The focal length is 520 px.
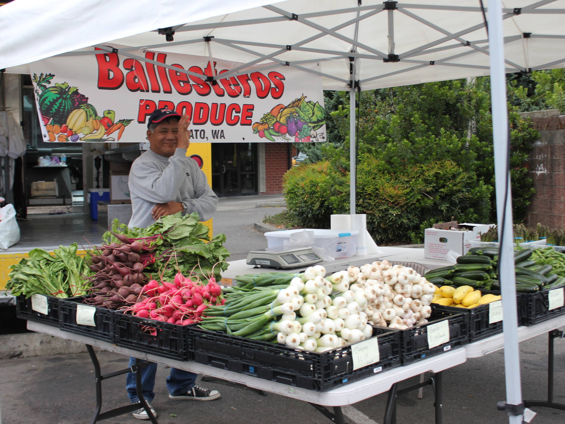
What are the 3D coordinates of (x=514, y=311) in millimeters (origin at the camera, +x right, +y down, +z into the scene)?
(985, 422, 2229)

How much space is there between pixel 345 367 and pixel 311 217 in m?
9.27

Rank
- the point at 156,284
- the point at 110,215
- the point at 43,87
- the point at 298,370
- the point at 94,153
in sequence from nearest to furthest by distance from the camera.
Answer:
the point at 298,370, the point at 156,284, the point at 43,87, the point at 110,215, the point at 94,153

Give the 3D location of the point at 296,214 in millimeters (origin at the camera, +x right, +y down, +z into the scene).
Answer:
(317, 63, 11766)

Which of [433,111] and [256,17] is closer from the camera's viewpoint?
[256,17]

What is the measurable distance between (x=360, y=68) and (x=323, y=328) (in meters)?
4.41

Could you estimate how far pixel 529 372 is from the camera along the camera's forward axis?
4849 mm

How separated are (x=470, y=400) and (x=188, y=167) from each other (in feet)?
9.75

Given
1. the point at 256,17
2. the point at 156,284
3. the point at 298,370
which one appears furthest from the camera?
the point at 256,17

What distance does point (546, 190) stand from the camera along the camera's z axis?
9246 mm

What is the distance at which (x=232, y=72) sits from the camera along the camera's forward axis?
16.3 ft

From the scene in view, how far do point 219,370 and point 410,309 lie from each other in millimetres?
1031

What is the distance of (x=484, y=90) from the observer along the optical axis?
33.6 feet

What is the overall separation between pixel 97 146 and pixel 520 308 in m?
7.47

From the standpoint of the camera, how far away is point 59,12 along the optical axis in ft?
9.59

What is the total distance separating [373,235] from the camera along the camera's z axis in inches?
370

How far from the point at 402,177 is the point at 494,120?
23.7 feet

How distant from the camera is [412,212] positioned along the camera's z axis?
9.15 meters

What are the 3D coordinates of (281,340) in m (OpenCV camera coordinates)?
(0.00, 0.54, 2.19)

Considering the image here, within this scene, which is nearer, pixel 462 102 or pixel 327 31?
pixel 327 31

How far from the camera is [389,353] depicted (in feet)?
7.61

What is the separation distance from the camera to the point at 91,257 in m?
3.46

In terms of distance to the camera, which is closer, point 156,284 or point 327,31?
point 156,284
